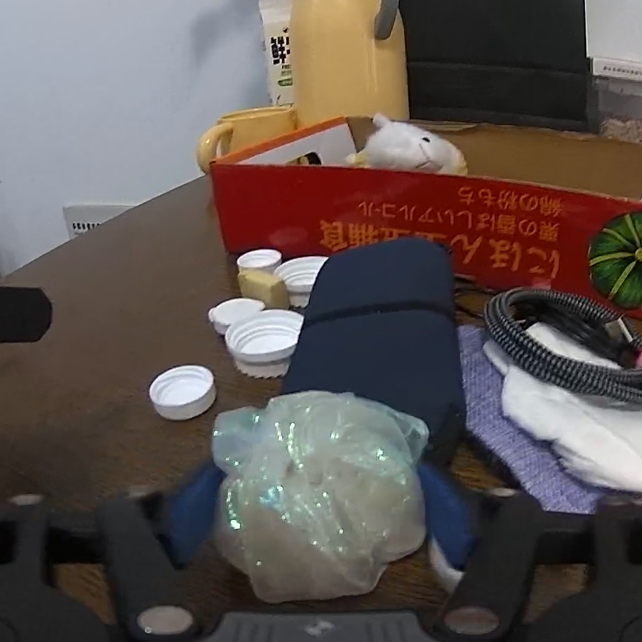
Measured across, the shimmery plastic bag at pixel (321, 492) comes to 5 cm.
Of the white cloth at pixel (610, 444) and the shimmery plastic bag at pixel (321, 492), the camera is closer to the shimmery plastic bag.
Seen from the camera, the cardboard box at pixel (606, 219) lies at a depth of 24 cm.
